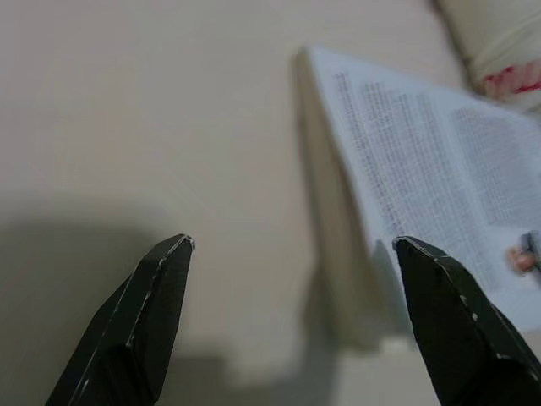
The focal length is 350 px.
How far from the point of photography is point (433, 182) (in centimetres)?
16.8

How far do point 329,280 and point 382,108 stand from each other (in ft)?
0.304

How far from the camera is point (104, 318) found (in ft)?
0.229

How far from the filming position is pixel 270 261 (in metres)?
0.126

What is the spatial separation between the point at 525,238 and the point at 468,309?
0.488 ft

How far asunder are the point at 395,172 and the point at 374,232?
0.038 metres

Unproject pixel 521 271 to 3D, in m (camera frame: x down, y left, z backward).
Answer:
(0.037, -0.127, -0.172)

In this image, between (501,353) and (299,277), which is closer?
(501,353)

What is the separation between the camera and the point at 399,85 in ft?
0.621

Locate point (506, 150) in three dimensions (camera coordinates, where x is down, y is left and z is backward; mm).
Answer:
(-31, -150, -217)

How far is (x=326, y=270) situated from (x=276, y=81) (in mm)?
92

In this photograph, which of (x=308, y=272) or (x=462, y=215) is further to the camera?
(x=462, y=215)

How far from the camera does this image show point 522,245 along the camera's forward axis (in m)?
0.182

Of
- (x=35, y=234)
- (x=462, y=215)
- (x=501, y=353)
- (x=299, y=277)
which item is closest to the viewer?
(x=501, y=353)

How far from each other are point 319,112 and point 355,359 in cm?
10.5

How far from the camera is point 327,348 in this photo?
0.124m

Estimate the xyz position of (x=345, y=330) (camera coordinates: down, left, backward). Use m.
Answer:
(0.049, -0.028, -0.129)

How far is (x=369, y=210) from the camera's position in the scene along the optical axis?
0.136 m

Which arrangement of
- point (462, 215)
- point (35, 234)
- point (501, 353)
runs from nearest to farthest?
point (501, 353)
point (35, 234)
point (462, 215)

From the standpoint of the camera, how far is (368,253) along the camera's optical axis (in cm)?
12.8

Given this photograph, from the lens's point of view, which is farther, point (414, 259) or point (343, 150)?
point (343, 150)

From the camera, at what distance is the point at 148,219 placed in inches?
4.38
